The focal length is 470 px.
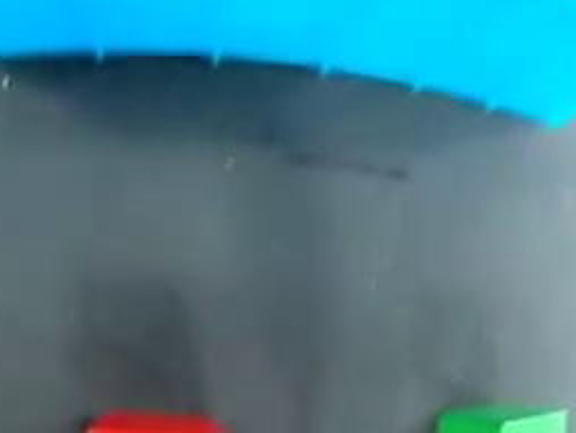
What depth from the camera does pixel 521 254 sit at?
157mm

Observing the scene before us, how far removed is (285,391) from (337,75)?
0.321 feet

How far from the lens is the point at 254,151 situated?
0.133 meters

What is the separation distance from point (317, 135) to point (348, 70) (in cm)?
2.7

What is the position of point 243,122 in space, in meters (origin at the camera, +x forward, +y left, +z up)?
(0.135, 0.012, 0.027)

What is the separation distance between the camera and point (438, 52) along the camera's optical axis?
0.138 m

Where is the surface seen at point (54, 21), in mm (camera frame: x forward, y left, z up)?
(109, 58, 55)

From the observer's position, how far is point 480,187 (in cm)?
15.8

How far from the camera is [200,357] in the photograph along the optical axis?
0.369ft

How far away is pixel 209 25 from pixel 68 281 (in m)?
0.079

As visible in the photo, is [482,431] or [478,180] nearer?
[482,431]

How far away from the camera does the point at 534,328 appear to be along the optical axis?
152mm

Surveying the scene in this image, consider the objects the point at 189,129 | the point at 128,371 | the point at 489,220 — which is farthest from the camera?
the point at 489,220

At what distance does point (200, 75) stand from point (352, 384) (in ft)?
0.322

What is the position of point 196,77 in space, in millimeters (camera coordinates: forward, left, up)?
(135, 25, 42)

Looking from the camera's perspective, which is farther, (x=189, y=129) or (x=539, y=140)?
(x=539, y=140)

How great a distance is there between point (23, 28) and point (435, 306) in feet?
0.470

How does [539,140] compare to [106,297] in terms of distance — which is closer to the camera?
[106,297]

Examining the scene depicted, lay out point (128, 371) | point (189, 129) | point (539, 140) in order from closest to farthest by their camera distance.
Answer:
point (128, 371) → point (189, 129) → point (539, 140)

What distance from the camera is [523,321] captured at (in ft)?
0.493

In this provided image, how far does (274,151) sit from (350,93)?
1.42 inches

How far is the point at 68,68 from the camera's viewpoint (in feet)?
0.408

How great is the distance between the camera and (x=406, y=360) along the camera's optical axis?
131 millimetres
